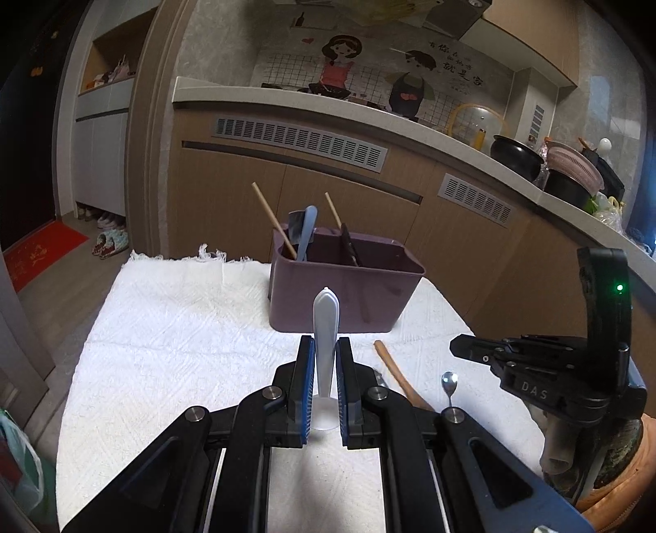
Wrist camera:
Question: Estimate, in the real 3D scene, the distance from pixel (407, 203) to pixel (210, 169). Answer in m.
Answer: 0.695 m

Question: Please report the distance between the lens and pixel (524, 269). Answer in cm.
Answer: 68.0 cm

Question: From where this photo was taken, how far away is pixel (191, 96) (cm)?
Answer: 62.1 cm

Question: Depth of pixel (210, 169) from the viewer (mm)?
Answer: 787 mm

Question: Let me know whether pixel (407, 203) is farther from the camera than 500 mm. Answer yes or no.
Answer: Yes

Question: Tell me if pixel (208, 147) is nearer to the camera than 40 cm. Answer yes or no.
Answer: No

